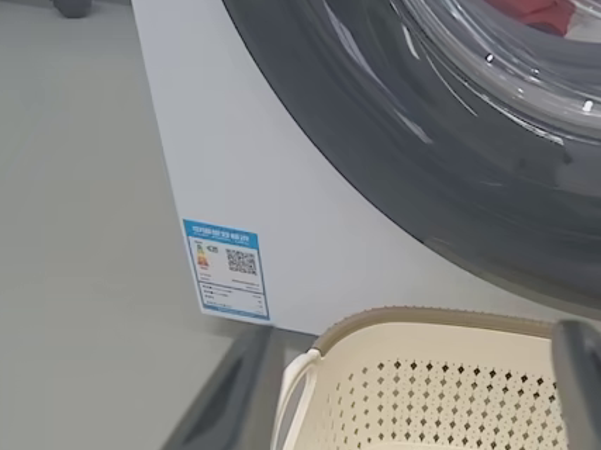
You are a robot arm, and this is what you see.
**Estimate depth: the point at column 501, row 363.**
484 mm

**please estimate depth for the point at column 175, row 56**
476 mm

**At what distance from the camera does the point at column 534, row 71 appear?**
390 mm

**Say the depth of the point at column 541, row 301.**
373 mm

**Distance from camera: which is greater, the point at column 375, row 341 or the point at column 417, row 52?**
the point at column 375, row 341

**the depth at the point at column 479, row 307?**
526 mm

